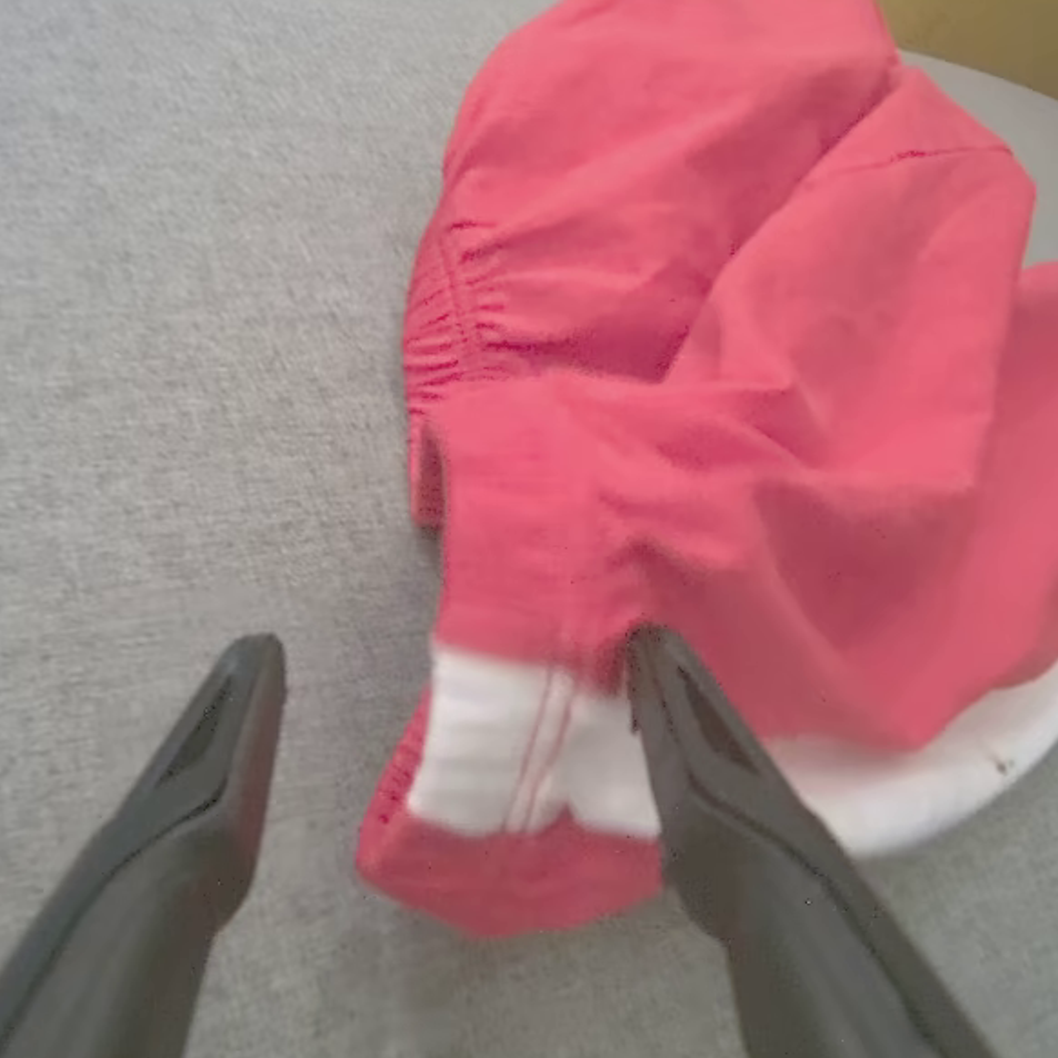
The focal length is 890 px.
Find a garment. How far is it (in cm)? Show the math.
Location: (797, 360)
Endpoints: (418, 253), (1000, 791)
Apparent size = √((1000 - 418)² + (791 - 253)²) = 793 px
True size ≈ 16.2 cm
Depth = focal length · true size / apparent size = 890 · 16.2 / 793 = 18.2 cm
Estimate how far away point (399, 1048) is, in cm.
12.8
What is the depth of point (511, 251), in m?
0.174
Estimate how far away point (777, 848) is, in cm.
7.6
